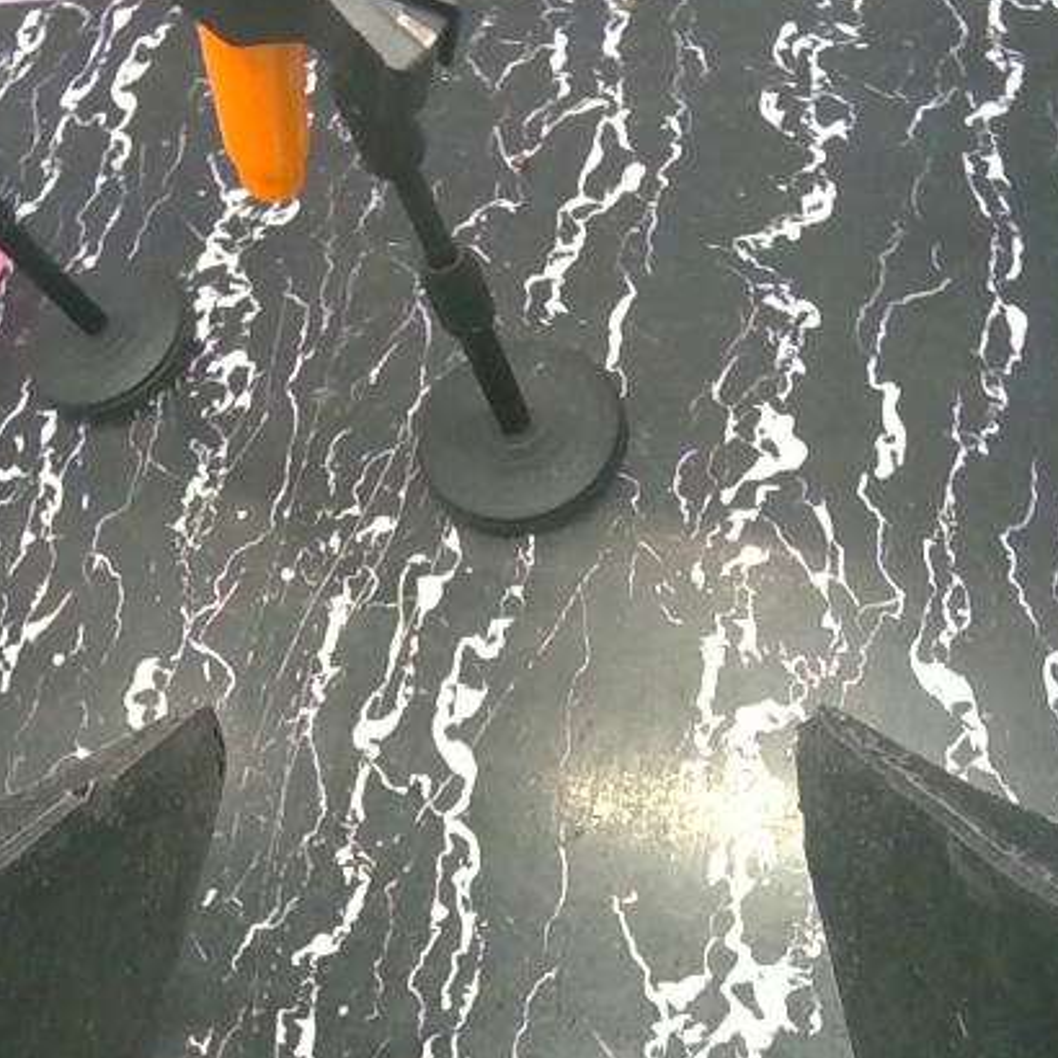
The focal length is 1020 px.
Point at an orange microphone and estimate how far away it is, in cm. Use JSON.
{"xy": [259, 83], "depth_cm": 33.6}
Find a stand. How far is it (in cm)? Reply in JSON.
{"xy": [517, 470], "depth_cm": 51.1}
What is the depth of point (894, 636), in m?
0.455
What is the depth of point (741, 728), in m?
0.455
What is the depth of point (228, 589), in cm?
54.0
